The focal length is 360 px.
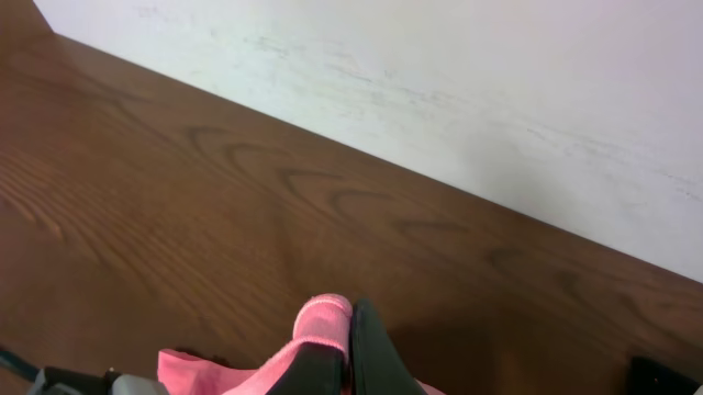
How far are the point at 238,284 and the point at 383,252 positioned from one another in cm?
19.5

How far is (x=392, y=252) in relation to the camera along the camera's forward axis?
48.7 centimetres

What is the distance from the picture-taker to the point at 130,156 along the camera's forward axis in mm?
591

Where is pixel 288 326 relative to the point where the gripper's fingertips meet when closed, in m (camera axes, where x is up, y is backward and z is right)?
(-0.122, -0.332, -0.072)

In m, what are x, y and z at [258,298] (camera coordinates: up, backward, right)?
(-0.129, -0.446, -0.112)

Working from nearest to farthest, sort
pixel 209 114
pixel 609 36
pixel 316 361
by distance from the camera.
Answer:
pixel 316 361 → pixel 609 36 → pixel 209 114

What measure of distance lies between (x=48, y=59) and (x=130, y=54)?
0.192 meters

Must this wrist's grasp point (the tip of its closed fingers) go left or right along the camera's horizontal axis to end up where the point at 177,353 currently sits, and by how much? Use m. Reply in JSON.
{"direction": "left", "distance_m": 0.193}

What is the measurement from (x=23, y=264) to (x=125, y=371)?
0.225 m

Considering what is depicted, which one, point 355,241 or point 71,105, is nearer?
point 355,241

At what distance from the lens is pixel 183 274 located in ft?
1.524

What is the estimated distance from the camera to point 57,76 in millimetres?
724

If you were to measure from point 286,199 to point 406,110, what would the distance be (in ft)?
0.720

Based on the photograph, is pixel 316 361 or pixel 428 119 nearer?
pixel 316 361

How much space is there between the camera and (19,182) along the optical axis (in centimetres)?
55.4

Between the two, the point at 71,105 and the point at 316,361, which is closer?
the point at 316,361

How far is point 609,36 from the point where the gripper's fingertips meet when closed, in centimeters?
37.8

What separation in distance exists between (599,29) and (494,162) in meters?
0.197

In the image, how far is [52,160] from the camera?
582mm

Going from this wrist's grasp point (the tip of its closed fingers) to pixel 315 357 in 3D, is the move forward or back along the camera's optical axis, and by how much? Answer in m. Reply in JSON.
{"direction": "back", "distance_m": 0.031}

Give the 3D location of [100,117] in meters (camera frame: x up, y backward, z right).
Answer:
(0.143, -0.647, -0.454)

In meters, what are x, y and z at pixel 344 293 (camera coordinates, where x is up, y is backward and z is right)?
(-0.124, -0.452, -0.005)

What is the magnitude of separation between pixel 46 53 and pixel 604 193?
1080mm

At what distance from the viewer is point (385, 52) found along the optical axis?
1.466ft

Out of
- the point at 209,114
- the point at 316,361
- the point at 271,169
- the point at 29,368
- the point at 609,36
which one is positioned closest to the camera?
the point at 316,361

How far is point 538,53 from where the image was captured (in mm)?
362

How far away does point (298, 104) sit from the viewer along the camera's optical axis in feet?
1.955
